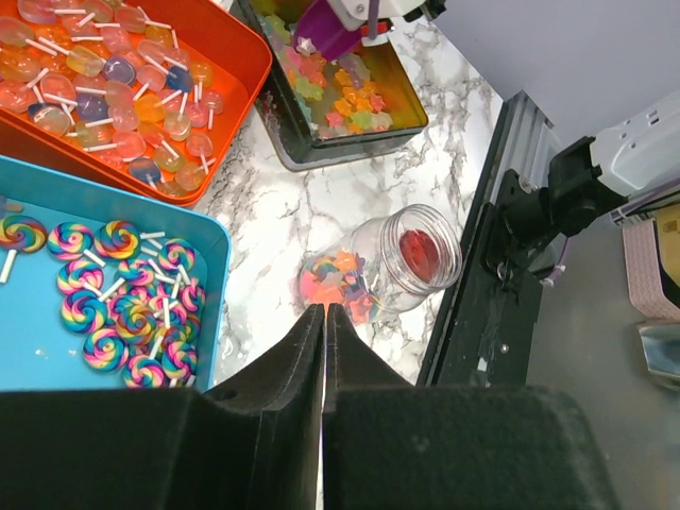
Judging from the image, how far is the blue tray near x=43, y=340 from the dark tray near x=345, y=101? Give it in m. Straight line: 0.361 meters.
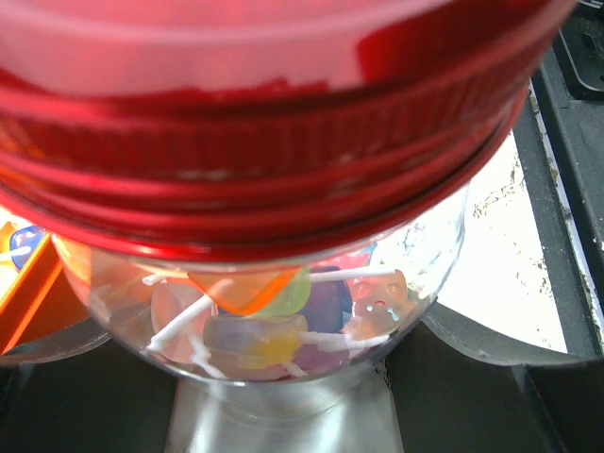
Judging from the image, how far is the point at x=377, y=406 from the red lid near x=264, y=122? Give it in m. Straight line: 0.119 meters.
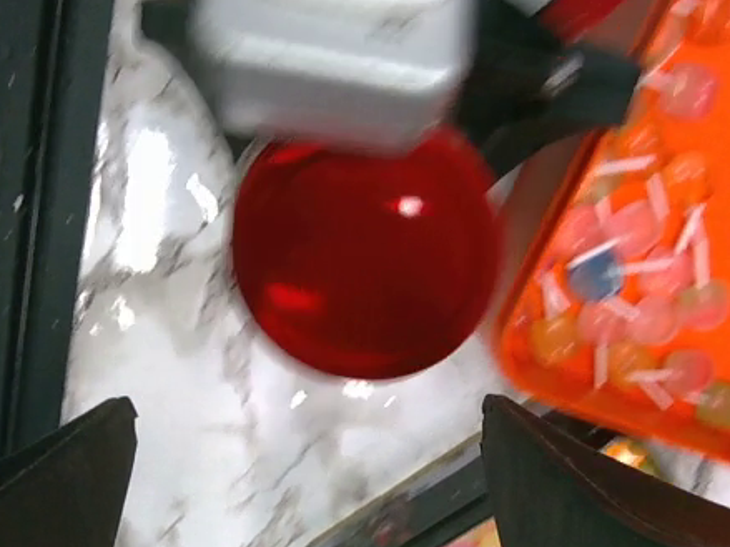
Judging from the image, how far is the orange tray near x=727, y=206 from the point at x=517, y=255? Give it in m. Straight line: 0.104 meters.
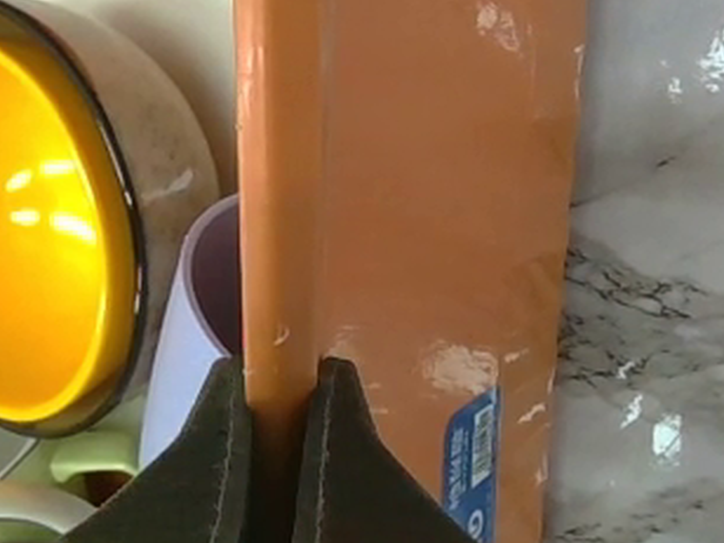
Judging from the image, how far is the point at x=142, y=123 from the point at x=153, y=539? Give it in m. Straight line: 0.166 meters.
